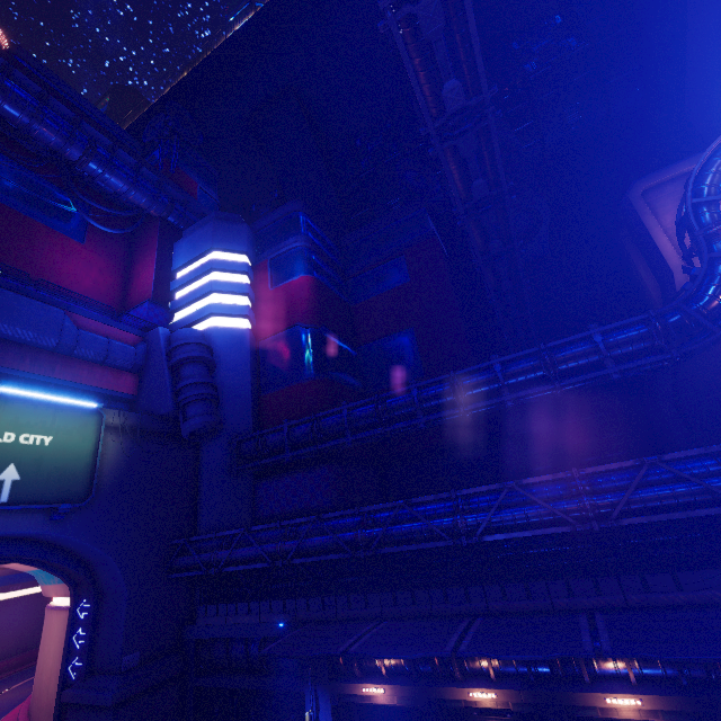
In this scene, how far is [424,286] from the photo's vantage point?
3562cm

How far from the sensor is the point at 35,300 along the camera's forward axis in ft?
75.2

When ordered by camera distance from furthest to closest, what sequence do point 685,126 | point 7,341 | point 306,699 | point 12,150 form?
point 685,126
point 12,150
point 7,341
point 306,699

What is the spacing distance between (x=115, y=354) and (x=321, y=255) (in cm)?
2013

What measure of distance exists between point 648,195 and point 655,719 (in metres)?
29.6

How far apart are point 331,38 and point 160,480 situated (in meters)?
59.7

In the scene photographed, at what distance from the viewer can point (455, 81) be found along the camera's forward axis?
12.9 meters

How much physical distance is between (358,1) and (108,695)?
71380 mm

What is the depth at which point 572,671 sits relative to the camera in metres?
14.0

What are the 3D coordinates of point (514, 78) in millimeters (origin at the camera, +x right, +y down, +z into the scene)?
(20782, -38138, 48719)

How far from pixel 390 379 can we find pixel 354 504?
500 inches

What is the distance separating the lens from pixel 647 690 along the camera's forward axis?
1284 cm

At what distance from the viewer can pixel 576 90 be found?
4744cm

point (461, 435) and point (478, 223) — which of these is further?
point (461, 435)

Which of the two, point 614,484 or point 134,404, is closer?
point 614,484

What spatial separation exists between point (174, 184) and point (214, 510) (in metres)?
35.5

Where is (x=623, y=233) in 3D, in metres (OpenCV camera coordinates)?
(21.85, -10.52, 29.94)

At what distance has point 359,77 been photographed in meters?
54.9

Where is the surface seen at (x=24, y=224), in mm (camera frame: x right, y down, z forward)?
(-29573, -11938, 31703)

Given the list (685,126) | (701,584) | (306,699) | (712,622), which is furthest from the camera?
(685,126)

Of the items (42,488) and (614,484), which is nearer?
(614,484)

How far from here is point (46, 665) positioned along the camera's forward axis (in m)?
23.8

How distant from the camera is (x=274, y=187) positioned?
70250mm
